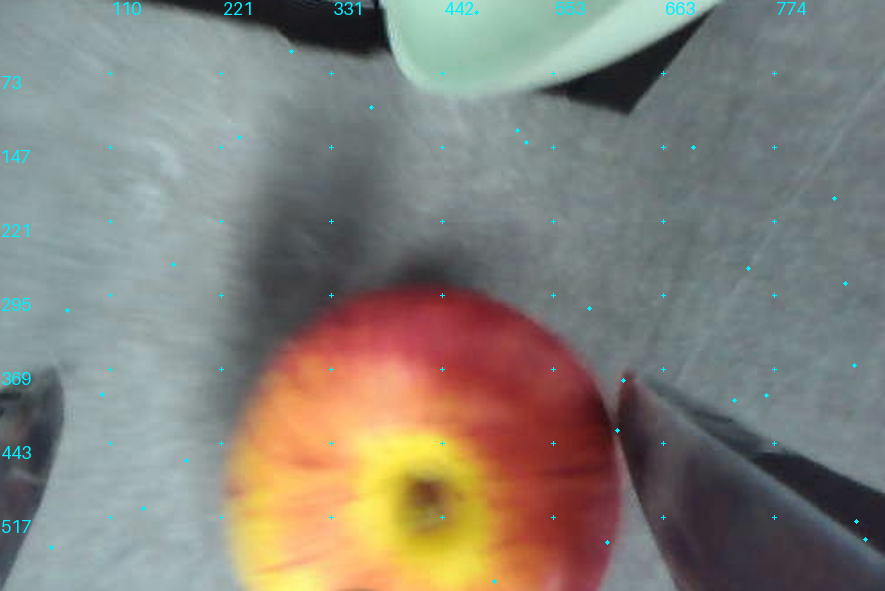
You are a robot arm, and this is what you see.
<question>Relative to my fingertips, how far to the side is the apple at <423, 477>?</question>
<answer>It comes to 13 mm right.</answer>
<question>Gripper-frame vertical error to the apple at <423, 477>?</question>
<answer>Offset is 11 mm down.</answer>
